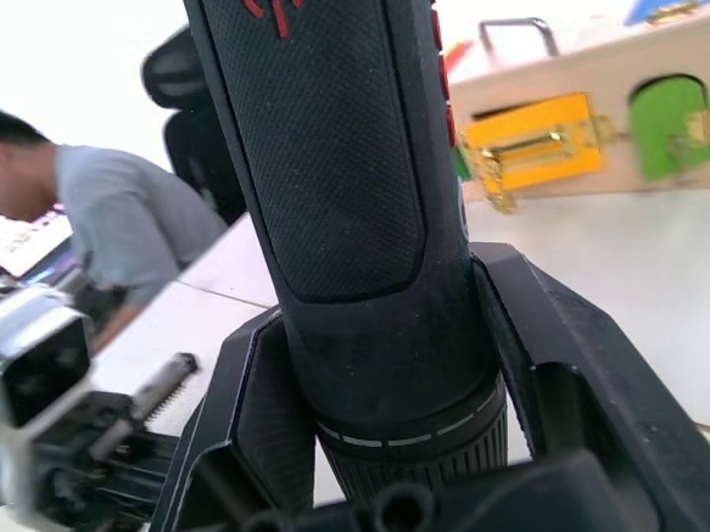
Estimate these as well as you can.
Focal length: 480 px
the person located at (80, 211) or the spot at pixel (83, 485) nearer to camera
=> The spot at pixel (83, 485)
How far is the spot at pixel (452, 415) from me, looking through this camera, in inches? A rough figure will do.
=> 3 inches
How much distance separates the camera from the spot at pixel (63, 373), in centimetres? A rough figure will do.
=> 19 centimetres
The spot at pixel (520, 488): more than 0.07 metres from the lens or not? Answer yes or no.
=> No
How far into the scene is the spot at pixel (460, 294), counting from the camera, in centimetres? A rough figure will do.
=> 7 centimetres
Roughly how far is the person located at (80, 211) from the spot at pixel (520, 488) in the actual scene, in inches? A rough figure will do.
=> 42 inches
